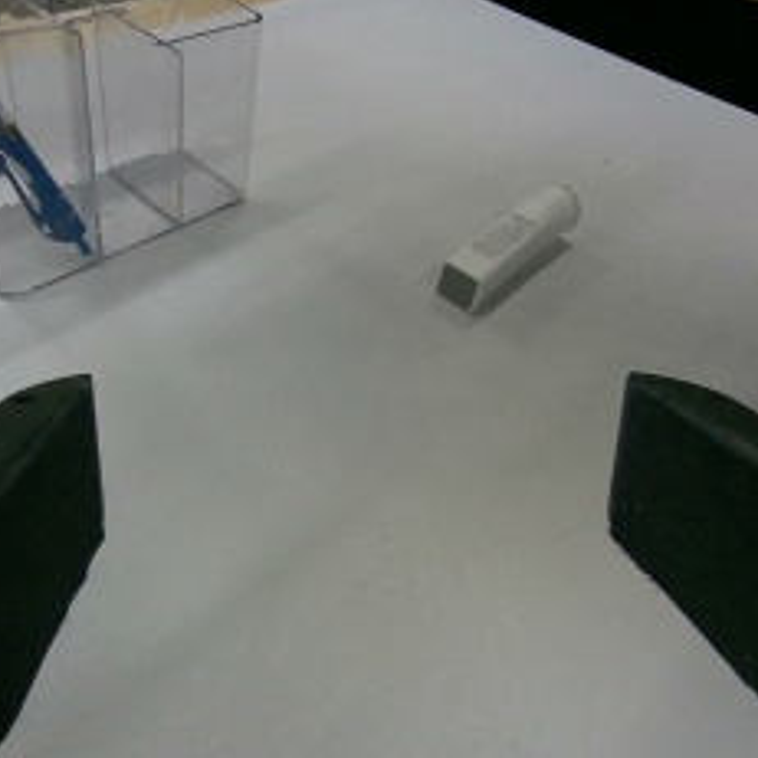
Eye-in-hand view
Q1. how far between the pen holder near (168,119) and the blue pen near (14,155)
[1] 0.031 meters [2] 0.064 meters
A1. 2

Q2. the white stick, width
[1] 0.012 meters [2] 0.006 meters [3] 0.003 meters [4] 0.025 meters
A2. 4

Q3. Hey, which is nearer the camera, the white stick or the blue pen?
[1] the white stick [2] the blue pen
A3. 2

